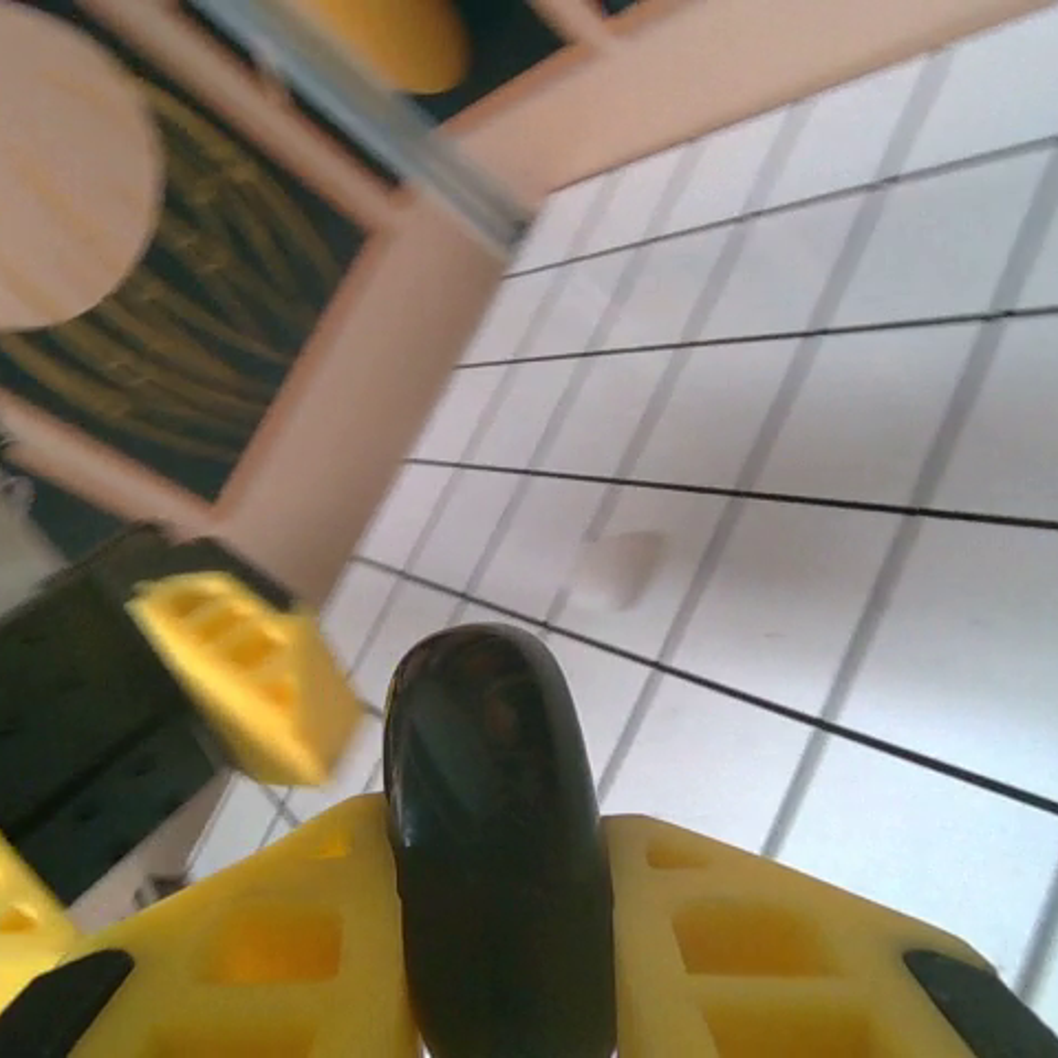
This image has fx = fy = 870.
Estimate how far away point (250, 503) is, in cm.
80.7
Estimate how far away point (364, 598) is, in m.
0.729
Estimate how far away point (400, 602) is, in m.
0.678
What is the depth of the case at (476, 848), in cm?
7.5
